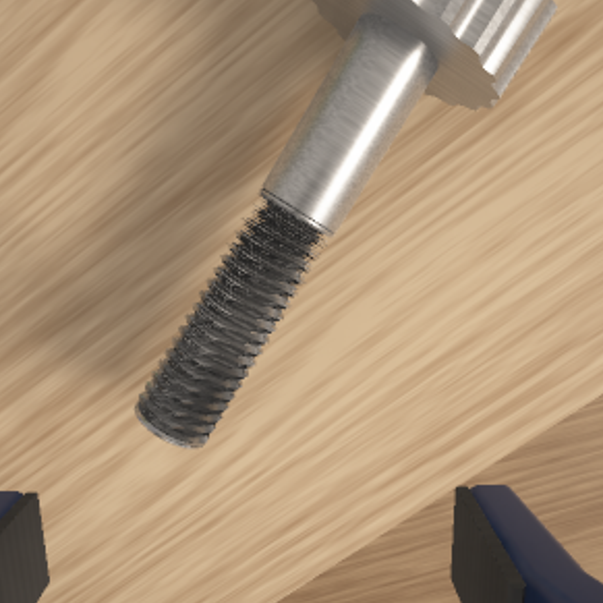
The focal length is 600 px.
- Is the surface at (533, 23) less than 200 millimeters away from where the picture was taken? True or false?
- true
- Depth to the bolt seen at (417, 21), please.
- I'd estimate 114 millimeters.
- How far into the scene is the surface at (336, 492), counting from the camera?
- Depth: 169 millimeters.
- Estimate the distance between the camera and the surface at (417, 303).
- Depth: 162 millimeters.
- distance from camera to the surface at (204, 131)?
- Roughly 156 millimeters from the viewpoint.
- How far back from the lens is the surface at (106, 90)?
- Roughly 155 millimeters from the viewpoint.
